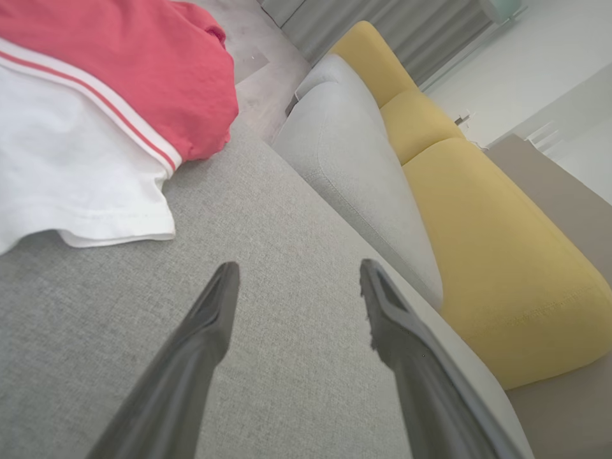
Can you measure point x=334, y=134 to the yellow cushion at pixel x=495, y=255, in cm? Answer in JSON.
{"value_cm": 58.0}
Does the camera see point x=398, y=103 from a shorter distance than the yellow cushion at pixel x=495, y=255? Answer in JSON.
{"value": false}
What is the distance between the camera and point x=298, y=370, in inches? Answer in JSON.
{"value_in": 8.6}
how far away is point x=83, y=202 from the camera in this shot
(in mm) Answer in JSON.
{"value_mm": 163}
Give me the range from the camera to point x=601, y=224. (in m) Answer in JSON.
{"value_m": 1.079}
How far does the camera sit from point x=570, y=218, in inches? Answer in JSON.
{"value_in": 46.7}
